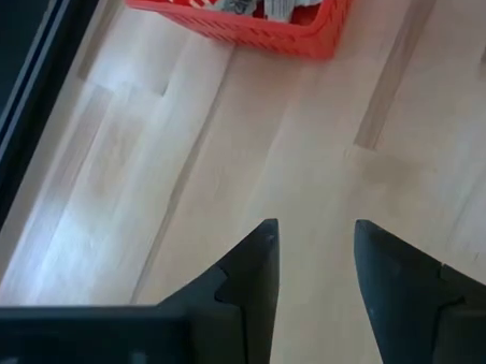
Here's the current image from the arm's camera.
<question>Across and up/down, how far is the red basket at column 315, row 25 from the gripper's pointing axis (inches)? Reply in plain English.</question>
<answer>To center the red basket at column 315, row 25 on the tool axis, the gripper moves 0.1 in right and 2.5 in up.</answer>
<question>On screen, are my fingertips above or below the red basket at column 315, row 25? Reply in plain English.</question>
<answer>The fingertips appear below the red basket at column 315, row 25 in the photo.</answer>
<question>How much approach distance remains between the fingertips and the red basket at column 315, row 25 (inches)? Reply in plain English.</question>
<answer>Only counting the approach direction, the red basket at column 315, row 25 is forward of the fingertip plane by 2.3 in.</answer>
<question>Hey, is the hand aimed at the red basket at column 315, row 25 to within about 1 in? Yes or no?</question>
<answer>No.</answer>
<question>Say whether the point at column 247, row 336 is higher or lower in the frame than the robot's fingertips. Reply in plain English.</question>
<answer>In the frame, the point at column 247, row 336 appears lower than the robot's fingertips.</answer>
